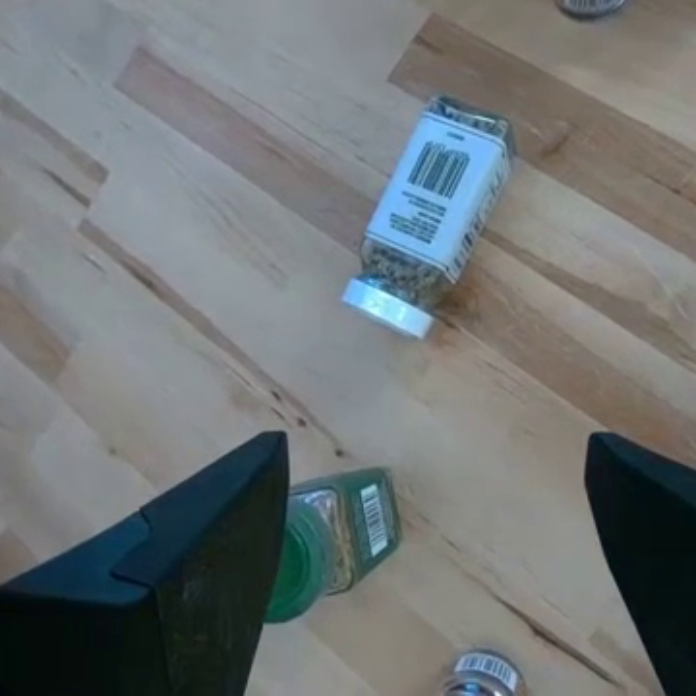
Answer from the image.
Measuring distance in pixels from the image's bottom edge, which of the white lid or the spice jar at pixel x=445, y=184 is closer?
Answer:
The white lid
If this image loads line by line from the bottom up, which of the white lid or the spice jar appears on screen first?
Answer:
The white lid
